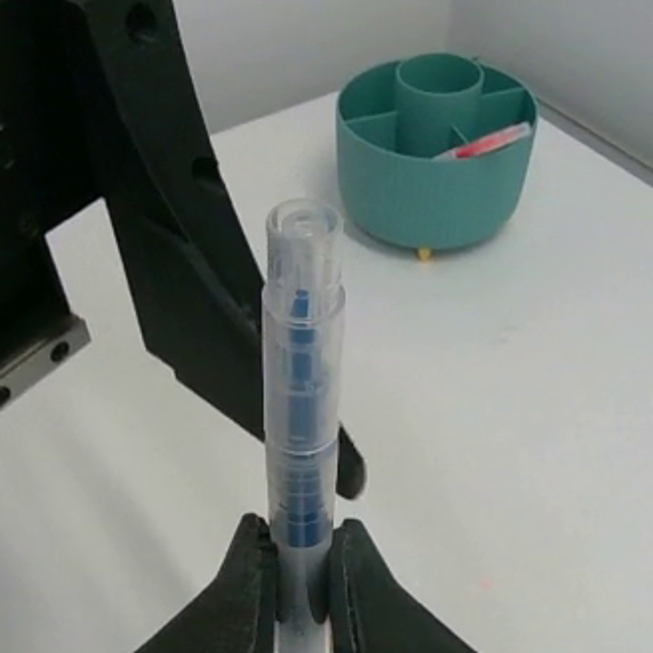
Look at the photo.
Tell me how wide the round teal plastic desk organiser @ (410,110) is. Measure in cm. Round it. 14
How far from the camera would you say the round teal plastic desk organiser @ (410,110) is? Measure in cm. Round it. 56
